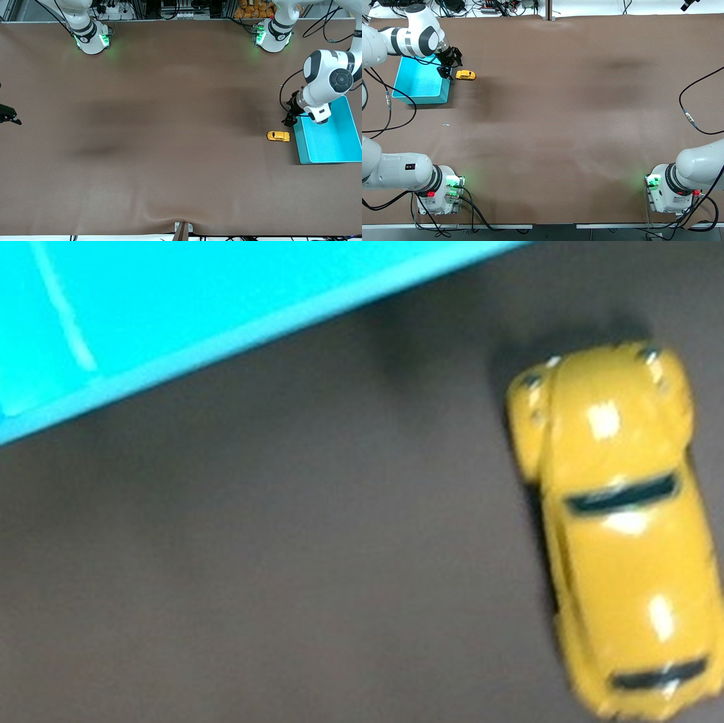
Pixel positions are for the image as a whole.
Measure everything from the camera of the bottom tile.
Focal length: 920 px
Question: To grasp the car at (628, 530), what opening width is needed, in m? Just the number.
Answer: 0.043

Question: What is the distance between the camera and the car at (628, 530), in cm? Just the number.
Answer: 23.7

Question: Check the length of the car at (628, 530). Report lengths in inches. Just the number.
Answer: 4.2

